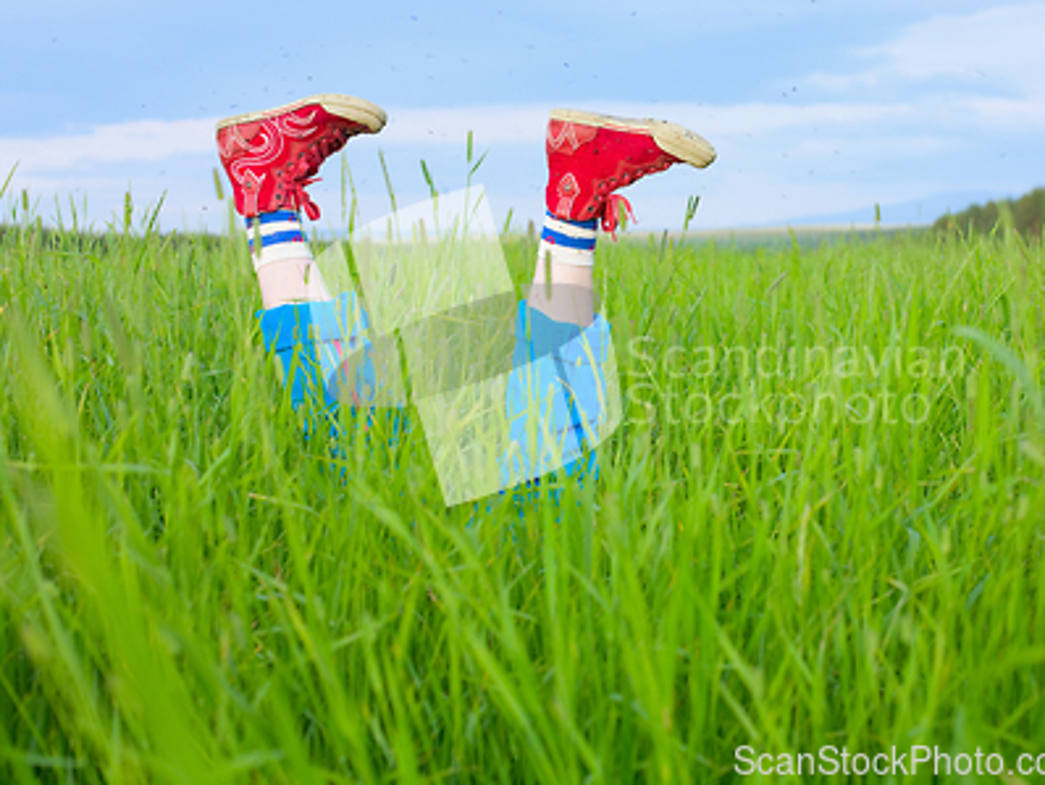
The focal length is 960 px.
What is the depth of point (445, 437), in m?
1.104
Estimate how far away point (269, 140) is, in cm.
162.2
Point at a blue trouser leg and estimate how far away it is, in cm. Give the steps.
Location: (555, 403)
Opposite edges: (536, 497), (563, 324)
Span in the image = √((563 - 536)² + (497 - 324)²) = 175 px
Physical span ≈ 22.7 cm
Depth = focal length · physical span / span in the image = 960 · 22.7 / 175 = 124.5 cm
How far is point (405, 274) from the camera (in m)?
1.460
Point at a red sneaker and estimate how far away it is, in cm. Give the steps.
Location: (610, 161)
Opposite edges: (550, 177), (704, 140)
Span in the image = √((704 - 550)² + (177 - 140)²) = 158 px
Physical span ≈ 25.5 cm
Depth = focal length · physical span / span in the image = 960 · 25.5 / 158 = 154.9 cm
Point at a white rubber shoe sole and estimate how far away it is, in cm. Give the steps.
Location: (329, 103)
Opposite edges: (219, 122), (384, 111)
Span in the image = √((384 - 219)² + (122 - 111)²) = 165 px
Physical span ≈ 27.8 cm
Depth = focal length · physical span / span in the image = 960 · 27.8 / 165 = 161.7 cm
